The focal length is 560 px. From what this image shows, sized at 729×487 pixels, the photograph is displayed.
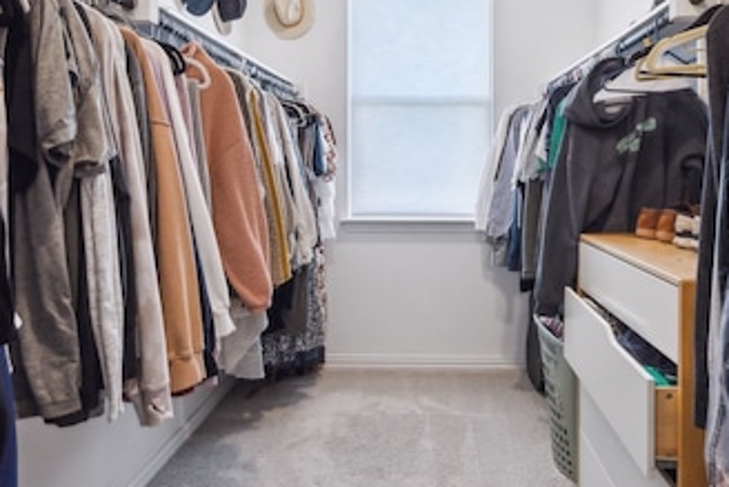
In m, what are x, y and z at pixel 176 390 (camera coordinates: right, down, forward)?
(-0.34, 0.27, 1.16)

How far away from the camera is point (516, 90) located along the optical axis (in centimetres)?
299

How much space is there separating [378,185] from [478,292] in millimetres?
822

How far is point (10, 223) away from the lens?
932mm

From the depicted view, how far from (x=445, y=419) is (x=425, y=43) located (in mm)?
1938

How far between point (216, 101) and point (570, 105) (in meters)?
1.05

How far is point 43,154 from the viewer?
0.91 metres

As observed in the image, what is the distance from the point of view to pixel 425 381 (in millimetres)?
3045

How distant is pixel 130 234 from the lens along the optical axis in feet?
3.46

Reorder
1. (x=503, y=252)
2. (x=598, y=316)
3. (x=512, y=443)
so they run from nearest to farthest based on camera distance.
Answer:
(x=598, y=316) → (x=512, y=443) → (x=503, y=252)

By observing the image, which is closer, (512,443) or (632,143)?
(632,143)

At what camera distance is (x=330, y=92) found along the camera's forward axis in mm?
3106

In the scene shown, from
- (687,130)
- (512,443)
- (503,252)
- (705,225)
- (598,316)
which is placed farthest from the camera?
(503,252)

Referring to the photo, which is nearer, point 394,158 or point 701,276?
point 701,276

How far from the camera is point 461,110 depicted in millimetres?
3065

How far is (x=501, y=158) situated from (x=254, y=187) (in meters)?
1.56

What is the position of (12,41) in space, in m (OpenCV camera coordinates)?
(-0.55, -0.32, 0.92)

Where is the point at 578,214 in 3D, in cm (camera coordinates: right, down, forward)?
(68, -10, 170)

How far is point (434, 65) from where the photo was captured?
3.04 m

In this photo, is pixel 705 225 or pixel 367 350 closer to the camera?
pixel 705 225

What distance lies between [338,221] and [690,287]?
2.33m

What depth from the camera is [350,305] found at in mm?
3258

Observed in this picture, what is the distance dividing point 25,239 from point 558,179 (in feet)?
4.58
